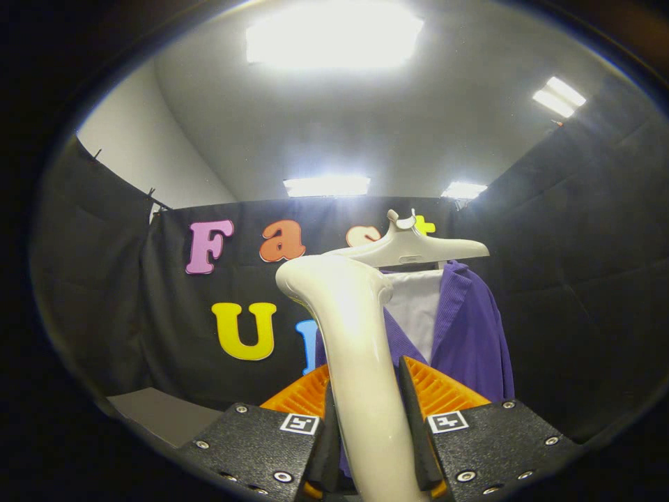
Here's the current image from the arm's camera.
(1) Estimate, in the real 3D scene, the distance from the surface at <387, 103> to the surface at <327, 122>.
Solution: 58cm.
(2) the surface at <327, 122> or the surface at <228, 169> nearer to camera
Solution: The surface at <327, 122>.
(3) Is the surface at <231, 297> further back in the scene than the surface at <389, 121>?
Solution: No.
